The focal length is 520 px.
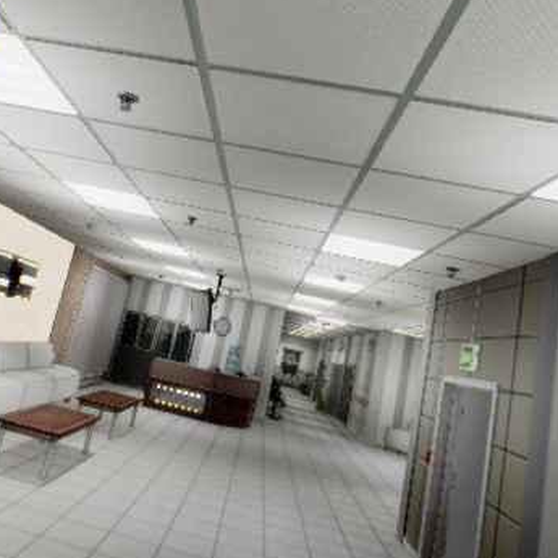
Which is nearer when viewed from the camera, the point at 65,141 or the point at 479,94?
the point at 479,94

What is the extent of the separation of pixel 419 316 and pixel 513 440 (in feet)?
19.8

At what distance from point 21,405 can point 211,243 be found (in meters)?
4.24

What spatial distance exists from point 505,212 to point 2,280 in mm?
7652

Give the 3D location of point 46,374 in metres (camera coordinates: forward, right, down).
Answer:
(9.56, -4.46, 1.80)

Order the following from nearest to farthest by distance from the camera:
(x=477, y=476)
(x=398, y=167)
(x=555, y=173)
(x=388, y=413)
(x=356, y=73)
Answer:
(x=356, y=73) → (x=555, y=173) → (x=398, y=167) → (x=477, y=476) → (x=388, y=413)

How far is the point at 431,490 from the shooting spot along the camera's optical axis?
21.5 feet

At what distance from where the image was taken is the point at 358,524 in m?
7.52

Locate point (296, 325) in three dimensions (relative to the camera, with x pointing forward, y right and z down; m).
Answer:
(23.68, 0.65, 1.99)

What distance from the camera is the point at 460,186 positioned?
352 centimetres

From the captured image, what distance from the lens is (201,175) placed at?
14.1ft

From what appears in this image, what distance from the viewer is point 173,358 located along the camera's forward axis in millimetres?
15500

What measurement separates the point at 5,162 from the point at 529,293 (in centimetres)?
530

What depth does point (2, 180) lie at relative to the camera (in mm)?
6051

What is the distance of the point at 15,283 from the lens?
8.67m

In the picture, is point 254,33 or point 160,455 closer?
point 254,33

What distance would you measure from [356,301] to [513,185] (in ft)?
24.1

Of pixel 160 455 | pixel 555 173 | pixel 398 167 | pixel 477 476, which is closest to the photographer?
pixel 555 173

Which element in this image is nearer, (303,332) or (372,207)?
(372,207)

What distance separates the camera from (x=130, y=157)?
13.7ft

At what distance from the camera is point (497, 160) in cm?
303

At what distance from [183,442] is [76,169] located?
6.43m

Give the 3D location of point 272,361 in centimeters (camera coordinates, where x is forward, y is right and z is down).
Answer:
(1613, -29, 244)
